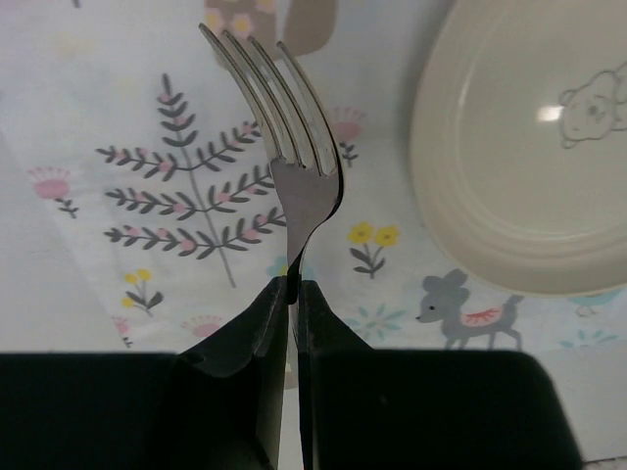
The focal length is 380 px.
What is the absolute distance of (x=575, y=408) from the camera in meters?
0.32

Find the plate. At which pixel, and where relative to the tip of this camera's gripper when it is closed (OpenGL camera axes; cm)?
(529, 147), offset (11.4, 6.3, -3.7)

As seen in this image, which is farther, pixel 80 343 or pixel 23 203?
pixel 80 343

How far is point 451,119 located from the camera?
0.18 m

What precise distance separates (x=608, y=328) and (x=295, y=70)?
27.6cm

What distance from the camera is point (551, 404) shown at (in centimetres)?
3.4

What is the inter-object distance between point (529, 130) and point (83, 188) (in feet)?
0.71

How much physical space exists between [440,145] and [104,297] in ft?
0.67

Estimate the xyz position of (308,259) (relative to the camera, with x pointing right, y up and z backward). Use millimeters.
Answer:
(0, -11, -217)

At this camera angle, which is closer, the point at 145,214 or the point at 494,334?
the point at 145,214

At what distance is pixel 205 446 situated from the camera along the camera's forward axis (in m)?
0.04

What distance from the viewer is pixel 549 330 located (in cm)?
26.4

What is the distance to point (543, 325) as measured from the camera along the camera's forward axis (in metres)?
0.26

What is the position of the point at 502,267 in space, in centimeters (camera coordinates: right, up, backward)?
(11.1, -1.5, -21.8)

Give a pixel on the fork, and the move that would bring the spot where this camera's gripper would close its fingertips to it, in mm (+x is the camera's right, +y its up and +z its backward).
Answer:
(284, 127), offset (-4, 61, -1)

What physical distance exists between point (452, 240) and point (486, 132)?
0.193 ft

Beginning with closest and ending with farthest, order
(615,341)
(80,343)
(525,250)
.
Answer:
(525,250) → (80,343) → (615,341)

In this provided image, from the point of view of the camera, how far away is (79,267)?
21.1 cm

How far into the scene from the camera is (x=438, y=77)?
166 millimetres
